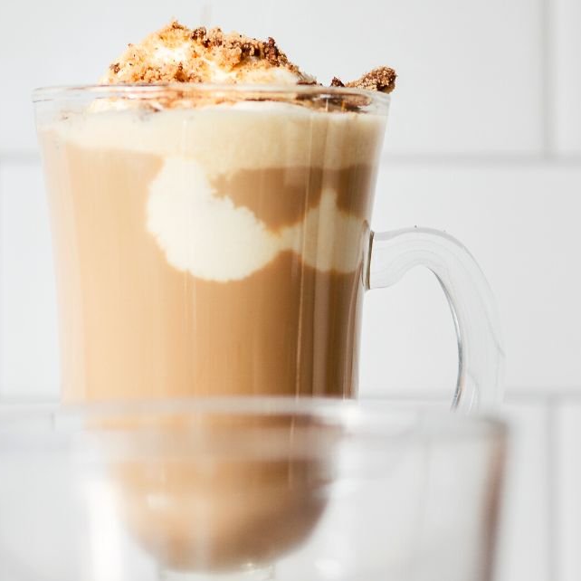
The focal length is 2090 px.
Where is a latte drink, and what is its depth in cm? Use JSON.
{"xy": [213, 268], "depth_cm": 47.1}
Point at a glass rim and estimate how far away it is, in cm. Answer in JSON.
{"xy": [237, 411], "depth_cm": 35.8}
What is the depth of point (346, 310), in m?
0.489
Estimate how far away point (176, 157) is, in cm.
47.2
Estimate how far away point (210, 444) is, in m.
0.345
